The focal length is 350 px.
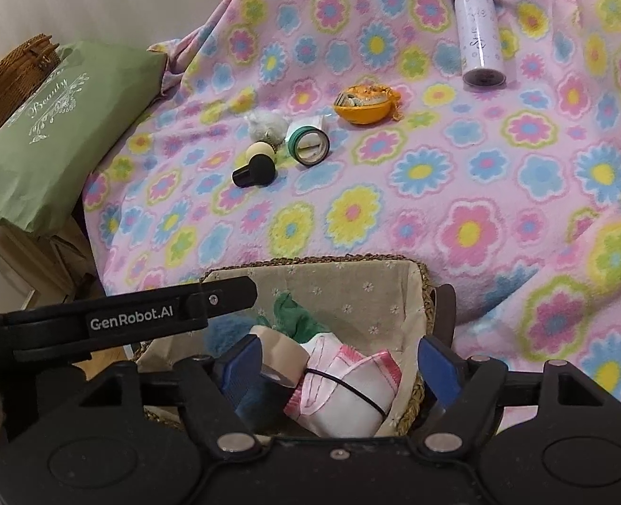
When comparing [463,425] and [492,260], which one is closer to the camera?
[463,425]

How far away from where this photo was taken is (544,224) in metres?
0.252

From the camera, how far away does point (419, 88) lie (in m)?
0.475

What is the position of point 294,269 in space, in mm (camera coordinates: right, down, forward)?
(-16, 16, 341)

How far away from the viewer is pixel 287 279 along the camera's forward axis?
34.8 centimetres

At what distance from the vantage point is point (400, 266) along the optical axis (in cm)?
29.5

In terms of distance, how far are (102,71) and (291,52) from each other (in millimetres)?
402

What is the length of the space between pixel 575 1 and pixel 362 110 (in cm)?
34.1

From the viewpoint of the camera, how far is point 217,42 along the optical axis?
573 millimetres

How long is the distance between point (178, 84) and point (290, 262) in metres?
0.588

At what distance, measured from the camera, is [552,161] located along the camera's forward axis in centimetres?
27.8

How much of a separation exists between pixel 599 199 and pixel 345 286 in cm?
25.2

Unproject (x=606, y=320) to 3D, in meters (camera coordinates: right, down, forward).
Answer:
(0.238, 0.055, 0.210)

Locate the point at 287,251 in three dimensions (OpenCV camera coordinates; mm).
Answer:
(-23, -1, 354)

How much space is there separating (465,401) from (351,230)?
27.2cm

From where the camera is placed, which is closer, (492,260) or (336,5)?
(492,260)

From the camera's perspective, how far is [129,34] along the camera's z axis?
2.125 feet

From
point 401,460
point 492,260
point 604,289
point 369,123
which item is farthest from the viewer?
point 369,123

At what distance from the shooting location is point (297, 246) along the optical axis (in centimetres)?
35.1

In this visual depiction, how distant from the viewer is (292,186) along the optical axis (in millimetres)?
412

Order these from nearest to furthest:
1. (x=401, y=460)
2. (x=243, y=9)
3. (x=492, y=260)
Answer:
1. (x=401, y=460)
2. (x=492, y=260)
3. (x=243, y=9)

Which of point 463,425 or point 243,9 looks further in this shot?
point 243,9

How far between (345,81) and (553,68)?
0.328 meters
